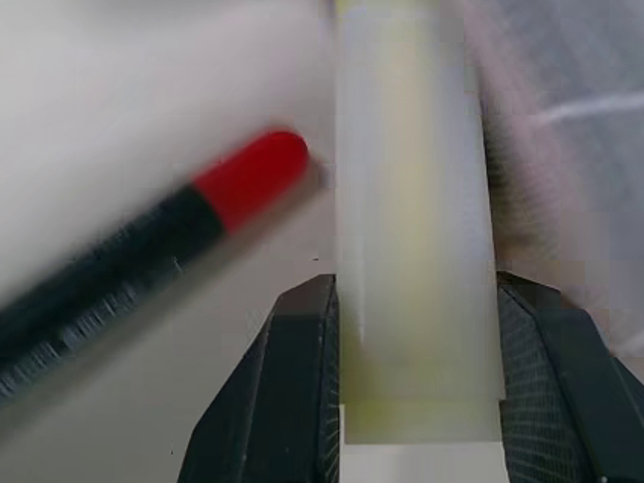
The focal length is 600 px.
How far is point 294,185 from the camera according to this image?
17.8 cm

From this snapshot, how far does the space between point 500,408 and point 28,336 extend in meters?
0.10

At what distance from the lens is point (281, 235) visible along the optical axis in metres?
0.17

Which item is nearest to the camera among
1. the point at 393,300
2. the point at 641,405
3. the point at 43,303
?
the point at 641,405

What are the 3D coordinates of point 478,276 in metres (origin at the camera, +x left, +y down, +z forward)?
(-0.024, 0.005, 0.090)

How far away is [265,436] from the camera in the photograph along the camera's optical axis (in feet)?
0.21

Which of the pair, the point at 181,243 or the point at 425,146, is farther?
the point at 181,243

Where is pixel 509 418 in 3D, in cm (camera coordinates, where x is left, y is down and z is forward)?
(-2.6, 2.5, 8.2)

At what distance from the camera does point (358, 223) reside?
95 millimetres

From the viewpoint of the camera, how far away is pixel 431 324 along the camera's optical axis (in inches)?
3.46

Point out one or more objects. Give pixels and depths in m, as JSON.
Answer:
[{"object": "pale stick", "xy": [412, 236], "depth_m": 0.093}]

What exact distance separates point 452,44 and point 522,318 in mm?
53

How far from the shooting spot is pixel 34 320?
0.14 meters

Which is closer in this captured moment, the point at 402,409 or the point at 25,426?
the point at 402,409

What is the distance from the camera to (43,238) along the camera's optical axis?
0.16m

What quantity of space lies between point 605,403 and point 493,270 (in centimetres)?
3.1

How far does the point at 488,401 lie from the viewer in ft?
0.28
